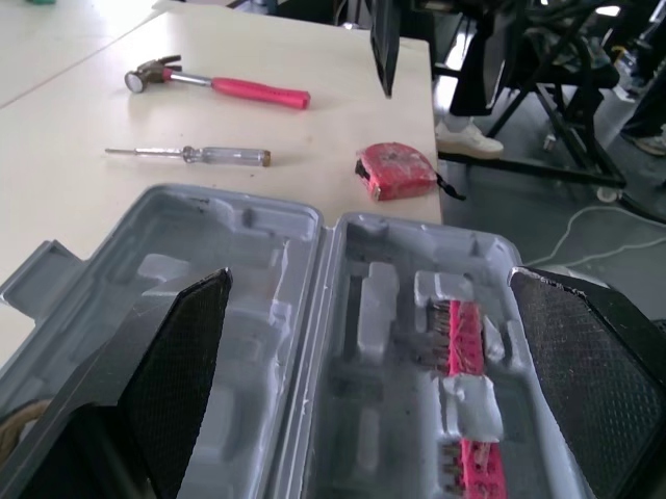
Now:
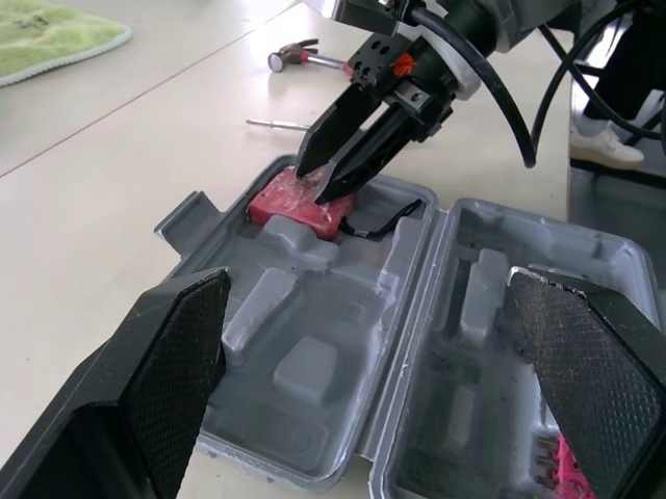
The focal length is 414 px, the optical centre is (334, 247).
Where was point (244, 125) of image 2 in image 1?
[103, 154]
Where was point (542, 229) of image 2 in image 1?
[424, 234]
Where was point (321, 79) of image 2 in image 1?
[187, 98]
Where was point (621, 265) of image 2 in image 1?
[496, 260]
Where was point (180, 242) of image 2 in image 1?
[32, 305]
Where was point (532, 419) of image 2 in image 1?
[435, 428]
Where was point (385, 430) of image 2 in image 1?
[293, 478]
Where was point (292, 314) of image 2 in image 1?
hidden
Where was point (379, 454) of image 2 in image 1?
out of view
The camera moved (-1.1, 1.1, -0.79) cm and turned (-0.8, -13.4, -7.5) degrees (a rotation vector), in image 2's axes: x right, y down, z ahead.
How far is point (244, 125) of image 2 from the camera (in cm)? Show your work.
Match in image 1: (103, 154)
Lens distortion: small
Corrected for the turn = (103, 154) rotated by (0.8, 13.4, 7.5) degrees = (229, 136)
Parallax in x = 229 − 244 = -15 px
Pixels from centre = 229 − 334 = -105 px
Depth = (focal length × move right − pixels from centre × move ahead) ÷ parallax = (414 × (-1.1) − (-105) × (-0.79)) ÷ (-15) = (-455.4 − 82.95) ÷ (-15) = -538.35 ÷ (-15) = 35.9 cm
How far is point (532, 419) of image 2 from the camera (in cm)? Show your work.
Match in image 1: (435, 428)
Lens distortion: small
Corrected for the turn = (435, 428) rotated by (0.8, 13.4, 7.5) degrees = (517, 455)
Parallax in y = 455 − 419 = 36 px
Pixels from centre = 455 − 247 = 208 px
Depth = (focal length × move down − pixels from centre × move ahead) ÷ parallax = (414 × 1.1 − 208 × (-0.79)) ÷ 36 = (455.4 − (-164.32)) ÷ 36 = 619.72 ÷ 36 = 17.2 cm
